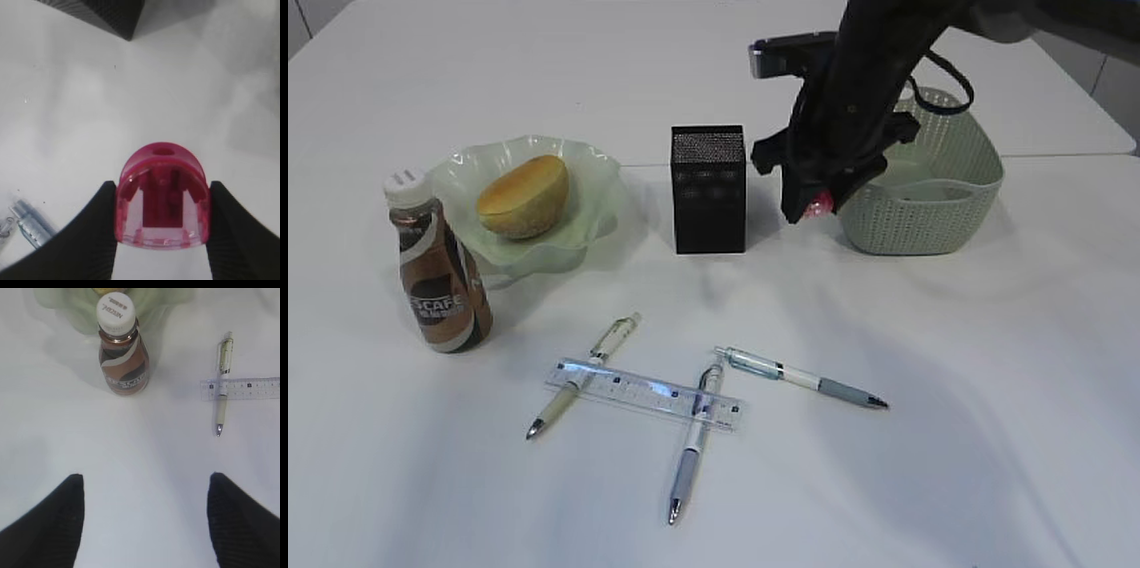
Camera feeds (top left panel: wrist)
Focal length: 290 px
Q1. I'm about to grab the pink translucent pencil sharpener located at (162, 201). How wide is it? (in cm) A rough figure will do. Spell it out.
A1. three centimetres

Q2. I need the actual distance from the pen holder located at (101, 12) to the pink translucent pencil sharpener located at (162, 201), not the on-screen one. (in cm) A rough figure will do. Spell it out.
A2. eight centimetres

Q3. Tell me the distance from the viewpoint to the pink translucent pencil sharpener located at (162, 201). (in cm) A rough figure will do. Spell it out.
A3. eleven centimetres

Q4. Please tell me the depth of the pen holder located at (101, 12) as seen from the camera. (in cm) A rough figure will do. Spell it out.
A4. twelve centimetres

